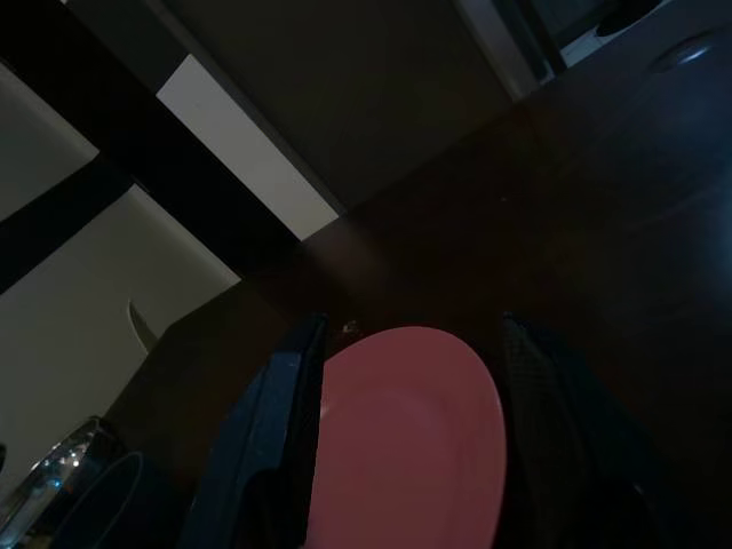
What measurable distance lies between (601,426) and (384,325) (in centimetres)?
30.9

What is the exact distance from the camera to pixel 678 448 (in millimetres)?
183

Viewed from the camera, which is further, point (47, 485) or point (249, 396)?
point (47, 485)

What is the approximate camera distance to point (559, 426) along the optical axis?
0.076 metres

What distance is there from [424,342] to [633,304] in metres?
0.117

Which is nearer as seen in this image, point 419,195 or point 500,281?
point 500,281

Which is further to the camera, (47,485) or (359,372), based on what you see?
(47,485)

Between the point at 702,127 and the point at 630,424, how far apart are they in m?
0.299

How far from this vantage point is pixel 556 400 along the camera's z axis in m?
0.079

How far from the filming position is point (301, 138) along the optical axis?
1.110 metres

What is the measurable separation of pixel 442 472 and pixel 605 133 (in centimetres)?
28.5

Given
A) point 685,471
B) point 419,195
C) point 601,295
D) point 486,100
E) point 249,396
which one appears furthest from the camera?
point 486,100

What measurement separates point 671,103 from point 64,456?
2.269 ft

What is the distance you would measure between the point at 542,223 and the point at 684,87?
14.2 cm

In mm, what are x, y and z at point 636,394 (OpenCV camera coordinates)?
(122, 58, 208)

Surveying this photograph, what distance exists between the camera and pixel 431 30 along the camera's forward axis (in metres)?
0.926

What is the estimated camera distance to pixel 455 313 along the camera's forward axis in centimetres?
33.2

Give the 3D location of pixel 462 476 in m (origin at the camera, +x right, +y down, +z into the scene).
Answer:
(0.045, 0.099, 0.217)

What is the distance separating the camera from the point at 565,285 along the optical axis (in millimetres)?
281

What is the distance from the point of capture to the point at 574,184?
0.343 m

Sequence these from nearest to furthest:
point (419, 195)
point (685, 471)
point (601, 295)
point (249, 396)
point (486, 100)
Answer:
point (249, 396) → point (685, 471) → point (601, 295) → point (419, 195) → point (486, 100)

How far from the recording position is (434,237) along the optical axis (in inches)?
16.89

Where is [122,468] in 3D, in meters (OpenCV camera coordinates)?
(-0.202, 0.169, 0.386)
